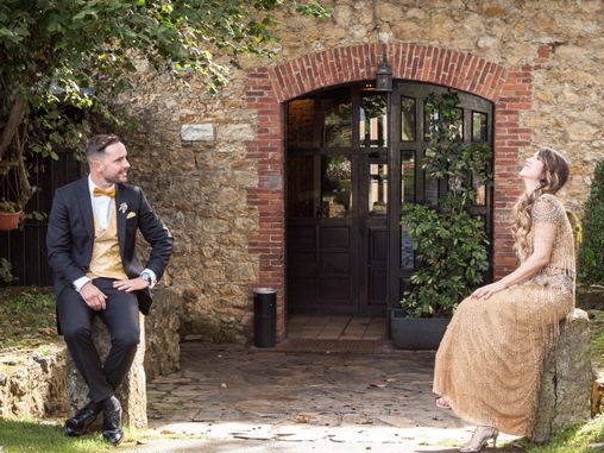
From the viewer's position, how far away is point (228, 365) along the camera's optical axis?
989cm

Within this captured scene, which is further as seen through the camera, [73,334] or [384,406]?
[384,406]

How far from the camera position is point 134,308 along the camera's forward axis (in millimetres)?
5873

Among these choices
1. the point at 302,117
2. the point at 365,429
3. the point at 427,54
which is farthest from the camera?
the point at 302,117

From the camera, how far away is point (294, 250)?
1270 cm

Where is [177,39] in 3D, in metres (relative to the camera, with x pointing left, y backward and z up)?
(0.79, -6.77, 1.18)

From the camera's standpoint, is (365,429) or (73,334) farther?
(365,429)

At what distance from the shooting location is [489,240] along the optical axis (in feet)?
35.4

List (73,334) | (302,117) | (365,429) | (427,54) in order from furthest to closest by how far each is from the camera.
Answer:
(302,117)
(427,54)
(365,429)
(73,334)

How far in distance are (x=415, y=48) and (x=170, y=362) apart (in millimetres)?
3862

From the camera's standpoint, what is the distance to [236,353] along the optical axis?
10533 mm

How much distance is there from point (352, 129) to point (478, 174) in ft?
6.60

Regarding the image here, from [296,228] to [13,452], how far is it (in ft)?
25.5

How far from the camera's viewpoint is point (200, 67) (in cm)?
766

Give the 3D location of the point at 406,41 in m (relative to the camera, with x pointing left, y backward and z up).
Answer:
(-1.02, -10.46, 1.82)

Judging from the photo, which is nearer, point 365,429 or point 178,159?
point 365,429

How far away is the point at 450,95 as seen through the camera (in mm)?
10795

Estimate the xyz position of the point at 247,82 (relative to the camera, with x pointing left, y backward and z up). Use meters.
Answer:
(0.54, -10.73, 1.45)

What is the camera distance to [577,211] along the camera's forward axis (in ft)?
34.4

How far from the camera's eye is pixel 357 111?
12189 millimetres

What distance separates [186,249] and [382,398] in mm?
3439

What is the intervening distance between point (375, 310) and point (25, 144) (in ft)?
14.6

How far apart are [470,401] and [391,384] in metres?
3.19
